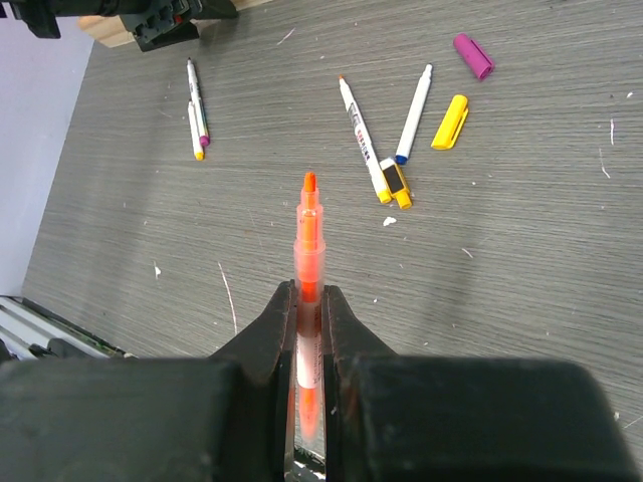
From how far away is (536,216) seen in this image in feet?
0.844

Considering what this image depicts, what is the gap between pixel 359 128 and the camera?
13.08 inches

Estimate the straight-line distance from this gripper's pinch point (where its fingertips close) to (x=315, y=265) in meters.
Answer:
0.026

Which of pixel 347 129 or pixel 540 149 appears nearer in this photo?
pixel 540 149

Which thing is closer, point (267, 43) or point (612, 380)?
point (612, 380)

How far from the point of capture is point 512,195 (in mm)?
267

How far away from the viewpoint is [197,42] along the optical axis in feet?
1.618

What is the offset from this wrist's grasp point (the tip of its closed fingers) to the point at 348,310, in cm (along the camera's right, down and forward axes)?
(1.1, 0.1, -3.6)

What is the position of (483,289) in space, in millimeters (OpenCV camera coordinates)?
(113, 30, 265)

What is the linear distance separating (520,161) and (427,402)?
0.917 ft

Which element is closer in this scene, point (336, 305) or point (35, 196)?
point (336, 305)

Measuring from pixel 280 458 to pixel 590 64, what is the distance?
307 millimetres

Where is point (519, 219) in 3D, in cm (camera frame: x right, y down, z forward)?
(13.6, -1.8, 26.2)

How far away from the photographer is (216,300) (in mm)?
392

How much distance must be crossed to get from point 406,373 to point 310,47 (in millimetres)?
413

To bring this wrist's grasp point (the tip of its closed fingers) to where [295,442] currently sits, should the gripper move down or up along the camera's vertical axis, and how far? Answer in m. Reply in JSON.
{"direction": "down", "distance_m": 0.142}

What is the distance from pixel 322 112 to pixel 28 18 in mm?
247

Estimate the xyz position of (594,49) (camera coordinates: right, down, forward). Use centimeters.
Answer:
(18.3, -12.9, 25.7)

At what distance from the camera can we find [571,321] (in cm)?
23.6

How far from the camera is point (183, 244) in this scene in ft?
1.424

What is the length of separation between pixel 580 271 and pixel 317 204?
203mm

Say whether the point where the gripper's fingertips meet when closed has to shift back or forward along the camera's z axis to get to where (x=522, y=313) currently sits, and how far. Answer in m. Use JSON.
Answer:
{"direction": "forward", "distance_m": 0.101}

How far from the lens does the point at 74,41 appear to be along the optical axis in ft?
2.183

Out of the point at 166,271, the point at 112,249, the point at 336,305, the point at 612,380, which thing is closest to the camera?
the point at 336,305

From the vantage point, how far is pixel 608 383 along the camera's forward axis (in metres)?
0.222

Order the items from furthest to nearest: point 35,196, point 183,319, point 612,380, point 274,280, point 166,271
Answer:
point 35,196
point 166,271
point 183,319
point 274,280
point 612,380
